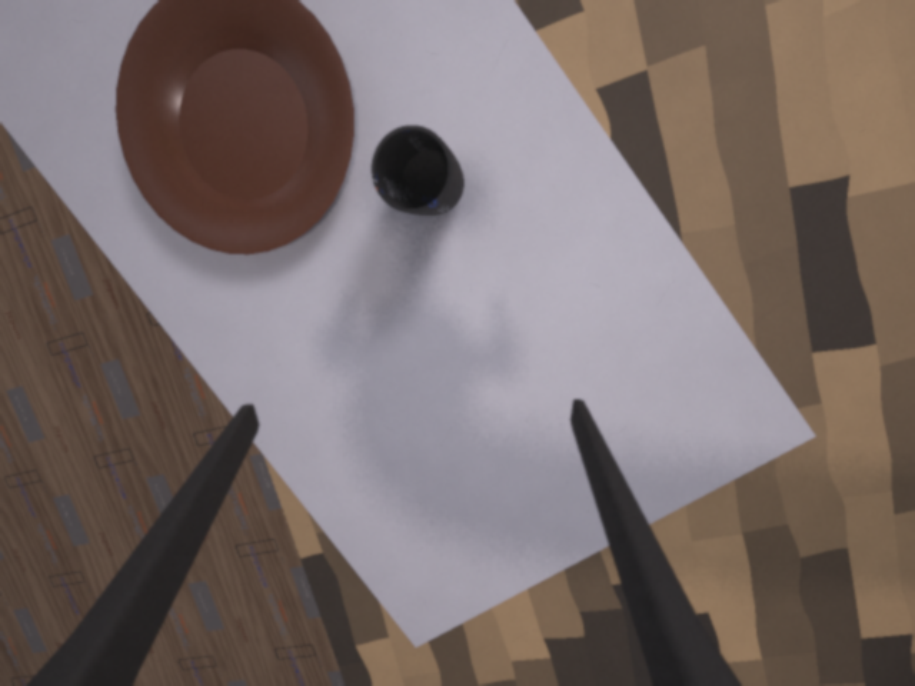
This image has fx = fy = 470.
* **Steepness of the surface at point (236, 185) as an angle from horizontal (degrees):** 0
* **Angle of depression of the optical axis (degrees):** 75
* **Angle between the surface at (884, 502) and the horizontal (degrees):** 0
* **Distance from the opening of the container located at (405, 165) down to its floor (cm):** 4.3
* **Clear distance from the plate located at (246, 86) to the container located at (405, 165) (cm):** 2.6
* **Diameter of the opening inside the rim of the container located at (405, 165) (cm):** 3.6
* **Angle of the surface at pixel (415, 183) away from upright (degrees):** 90
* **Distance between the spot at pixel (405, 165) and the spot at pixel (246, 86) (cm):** 10.6
